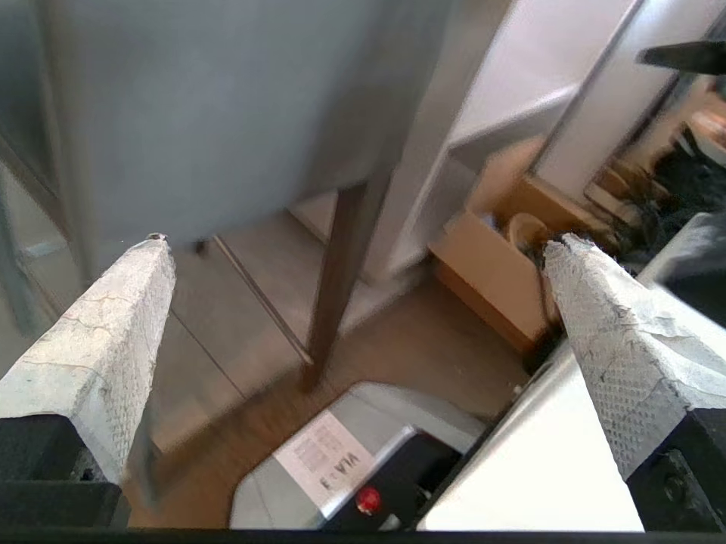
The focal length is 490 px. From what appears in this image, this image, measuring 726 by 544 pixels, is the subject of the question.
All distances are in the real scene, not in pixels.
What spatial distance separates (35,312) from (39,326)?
3.1 centimetres

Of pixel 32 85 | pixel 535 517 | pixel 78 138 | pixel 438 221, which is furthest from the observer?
pixel 438 221

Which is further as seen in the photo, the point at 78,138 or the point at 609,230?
the point at 609,230

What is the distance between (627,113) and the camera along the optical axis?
112.3cm

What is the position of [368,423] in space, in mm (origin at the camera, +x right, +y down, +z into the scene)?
(7, 207, 669)

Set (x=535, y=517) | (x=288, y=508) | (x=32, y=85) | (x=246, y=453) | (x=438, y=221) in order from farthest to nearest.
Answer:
(x=438, y=221)
(x=246, y=453)
(x=288, y=508)
(x=32, y=85)
(x=535, y=517)

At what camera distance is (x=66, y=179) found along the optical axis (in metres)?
0.293

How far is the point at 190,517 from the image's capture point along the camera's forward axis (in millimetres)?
740

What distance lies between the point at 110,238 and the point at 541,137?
1.107 metres

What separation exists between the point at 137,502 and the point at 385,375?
0.534 meters

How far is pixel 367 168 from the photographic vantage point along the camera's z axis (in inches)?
21.28

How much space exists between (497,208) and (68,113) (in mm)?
1170

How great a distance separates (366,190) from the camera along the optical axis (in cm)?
57.7

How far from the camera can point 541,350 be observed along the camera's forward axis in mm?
1094

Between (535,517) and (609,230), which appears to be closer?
(535,517)

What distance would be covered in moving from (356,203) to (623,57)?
84.0cm

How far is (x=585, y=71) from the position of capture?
3.745 feet

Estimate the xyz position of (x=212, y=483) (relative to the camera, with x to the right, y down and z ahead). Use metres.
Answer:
(-0.249, 0.352, 0.785)

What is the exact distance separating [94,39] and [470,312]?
1.118 m

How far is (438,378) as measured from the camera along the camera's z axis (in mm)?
1088

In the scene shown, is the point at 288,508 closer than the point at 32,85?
No

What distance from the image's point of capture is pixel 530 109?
1.111 m

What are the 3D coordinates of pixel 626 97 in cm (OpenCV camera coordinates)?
(57.0, -38.1, 111.3)
